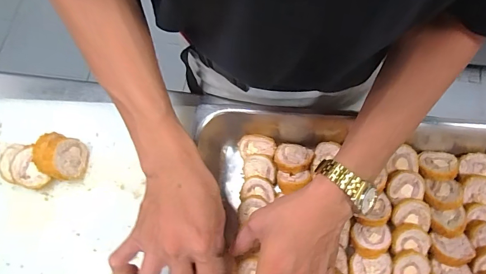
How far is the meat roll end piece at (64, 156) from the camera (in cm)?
44.1
